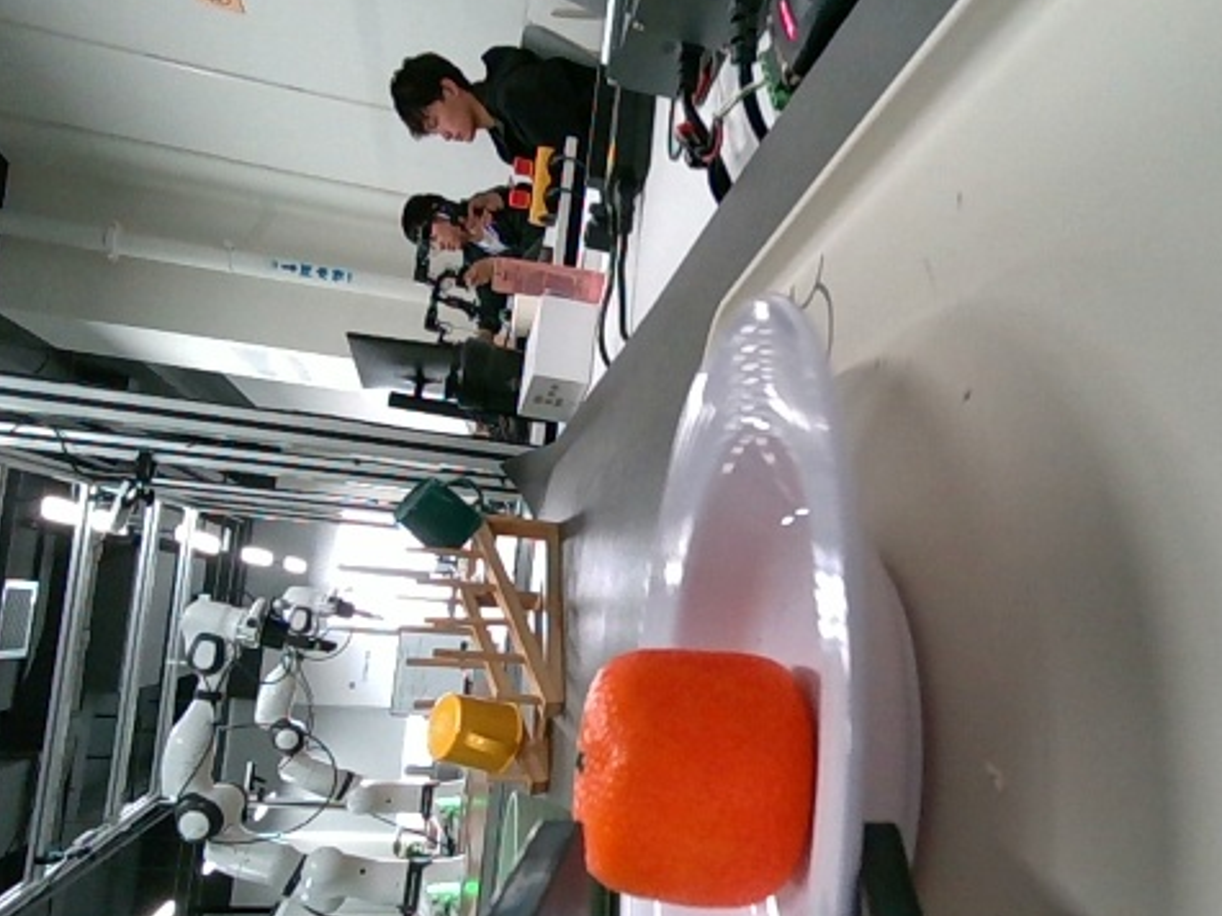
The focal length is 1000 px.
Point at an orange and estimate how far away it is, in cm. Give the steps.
Position in the image: (695, 739)
Opposite edges: (689, 904), (700, 652)
Apparent size = sqrt((700 - 689)**2 + (904 - 652)**2) = 252 px
Actual size ~ 5.9 cm
Distance = focal length * actual size / apparent size = 1000 * 5.9 / 252 = 23.4 cm
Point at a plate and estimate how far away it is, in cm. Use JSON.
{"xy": [765, 567], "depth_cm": 29.4}
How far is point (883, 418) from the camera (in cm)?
25.2
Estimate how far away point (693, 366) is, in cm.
52.1
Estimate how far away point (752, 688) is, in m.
0.24
